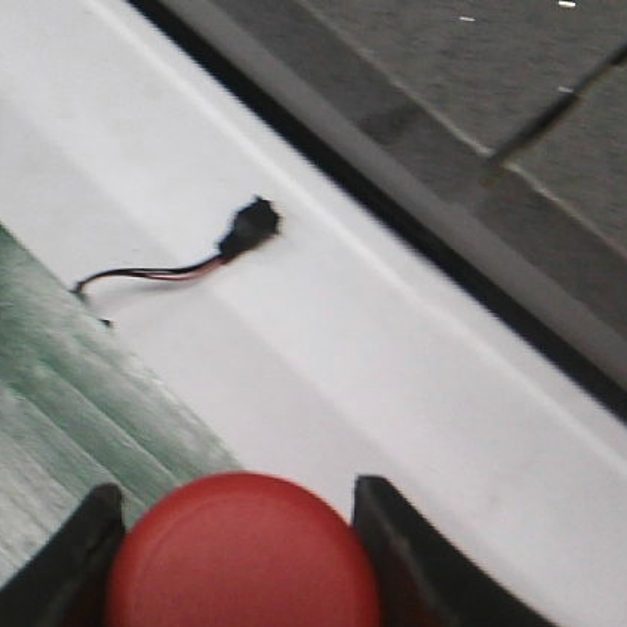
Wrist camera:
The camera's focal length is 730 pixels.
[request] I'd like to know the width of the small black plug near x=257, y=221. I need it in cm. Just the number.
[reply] 2.0
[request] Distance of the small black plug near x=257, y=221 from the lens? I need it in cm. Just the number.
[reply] 39.1
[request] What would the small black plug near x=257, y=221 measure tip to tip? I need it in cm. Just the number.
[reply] 3.6
